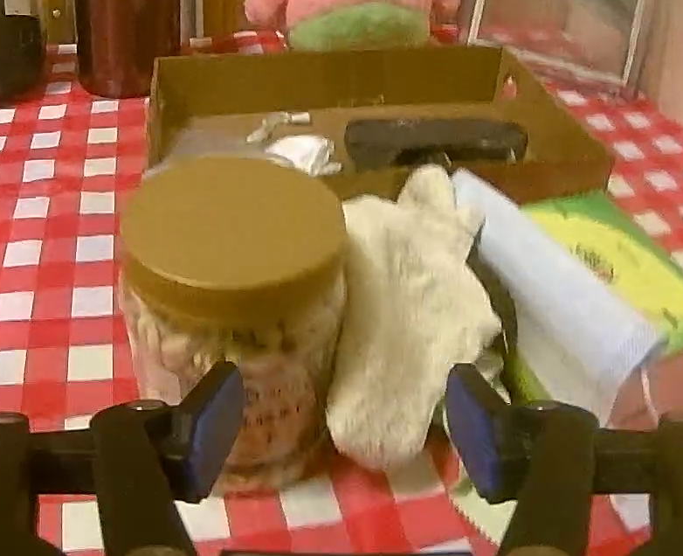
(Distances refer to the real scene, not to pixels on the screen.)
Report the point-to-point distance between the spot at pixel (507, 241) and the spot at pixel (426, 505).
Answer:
14.1 centimeters.
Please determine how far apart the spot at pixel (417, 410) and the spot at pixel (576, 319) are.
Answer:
8.4 centimeters.
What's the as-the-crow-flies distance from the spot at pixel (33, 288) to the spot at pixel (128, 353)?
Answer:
9.3 centimeters.
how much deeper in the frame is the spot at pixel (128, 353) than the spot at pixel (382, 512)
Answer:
6.8 centimeters.
